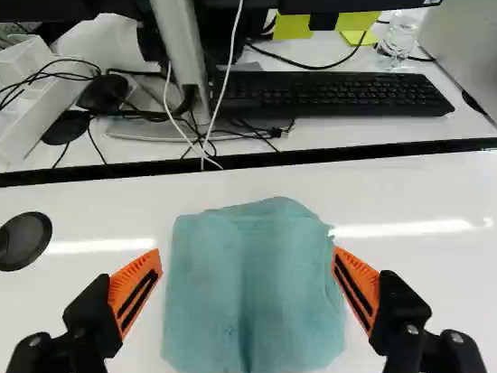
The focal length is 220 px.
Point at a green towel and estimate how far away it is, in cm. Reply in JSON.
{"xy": [254, 303], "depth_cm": 24.3}
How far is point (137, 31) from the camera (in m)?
0.348
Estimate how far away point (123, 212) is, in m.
0.325
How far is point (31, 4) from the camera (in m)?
0.277
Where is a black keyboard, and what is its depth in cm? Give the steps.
Pixel: (257, 94)
Endpoints: (224, 94), (442, 94)
Apparent size = 442 − 224 = 218 px
Real size ≈ 41.2 cm
Depth = focal length × real size ÷ apparent size = 220 × 41.2 ÷ 218 = 41.6 cm
